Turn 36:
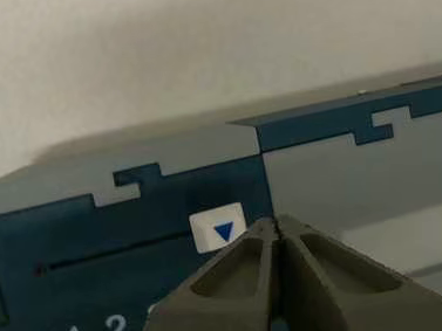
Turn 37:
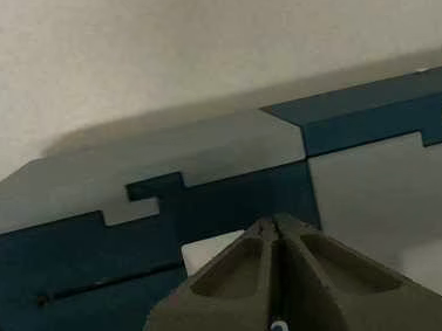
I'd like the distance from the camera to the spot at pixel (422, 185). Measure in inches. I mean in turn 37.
6.2 inches
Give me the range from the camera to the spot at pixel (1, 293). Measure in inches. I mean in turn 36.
7.0 inches
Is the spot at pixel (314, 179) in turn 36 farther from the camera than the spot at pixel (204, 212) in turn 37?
yes
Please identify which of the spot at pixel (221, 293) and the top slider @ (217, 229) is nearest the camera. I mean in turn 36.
the spot at pixel (221, 293)
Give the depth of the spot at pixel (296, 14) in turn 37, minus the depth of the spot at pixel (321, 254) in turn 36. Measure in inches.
4.7 inches
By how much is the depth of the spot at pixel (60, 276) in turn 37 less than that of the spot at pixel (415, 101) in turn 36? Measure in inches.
1.8 inches
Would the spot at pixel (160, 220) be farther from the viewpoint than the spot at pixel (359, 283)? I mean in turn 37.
yes
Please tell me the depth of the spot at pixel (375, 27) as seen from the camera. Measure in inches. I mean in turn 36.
11.0 inches
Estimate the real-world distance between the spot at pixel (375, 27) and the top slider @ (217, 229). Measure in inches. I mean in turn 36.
6.5 inches
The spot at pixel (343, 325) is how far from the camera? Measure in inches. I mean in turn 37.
3.1 inches
